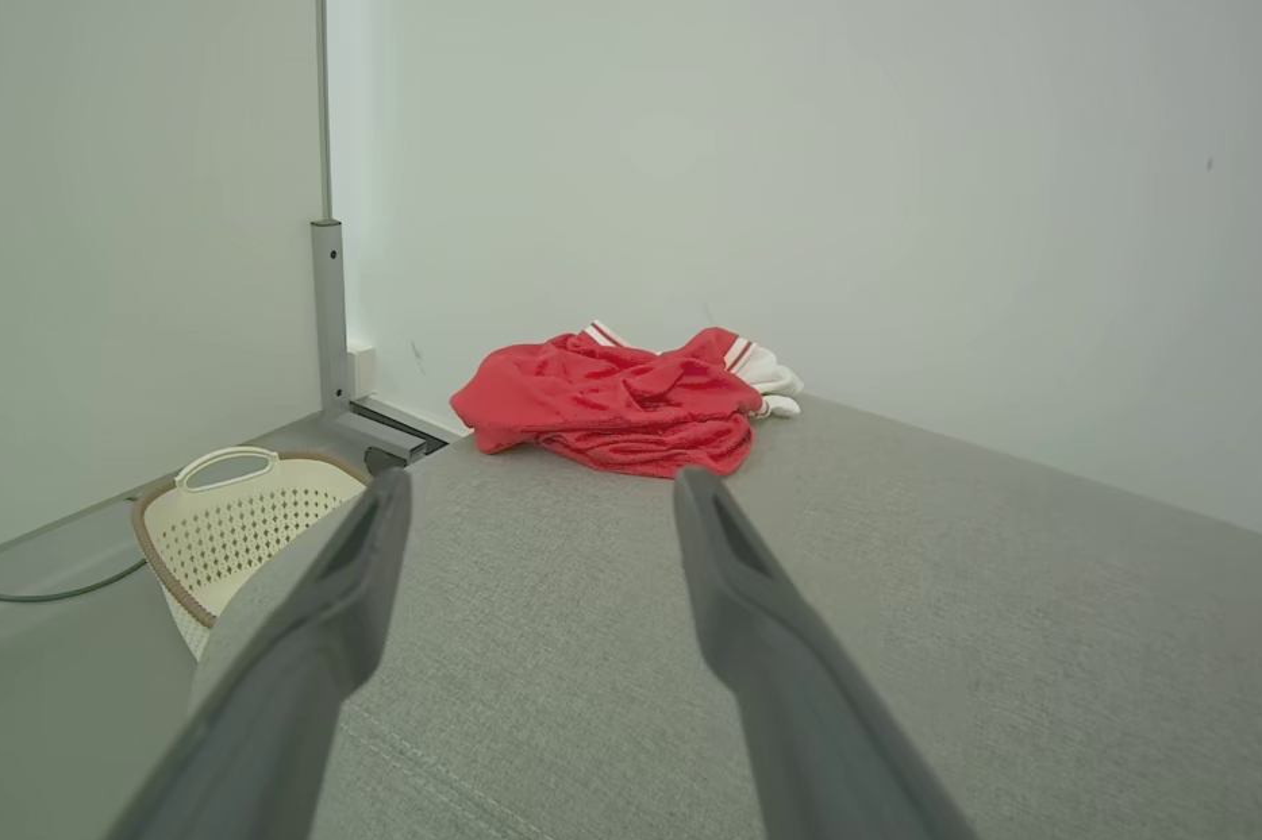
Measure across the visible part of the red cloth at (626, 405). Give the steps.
Physical span ≈ 21.2 cm
Opposite edges: (457, 412), (761, 400)
Span in pixels = sqrt((761 - 457)^2 + (412 - 400)^2) = 304 px
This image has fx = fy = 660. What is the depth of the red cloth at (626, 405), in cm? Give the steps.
Depth = focal length * physical span / span in pixels = 660 * 21.2 / 304 = 46.0 cm
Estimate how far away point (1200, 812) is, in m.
0.231
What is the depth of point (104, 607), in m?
0.760
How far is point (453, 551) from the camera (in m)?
0.355
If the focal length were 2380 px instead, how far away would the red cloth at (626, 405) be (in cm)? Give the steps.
Depth = focal length * physical span / span in pixels = 2380 * 21.2 / 304 = 166.0 cm
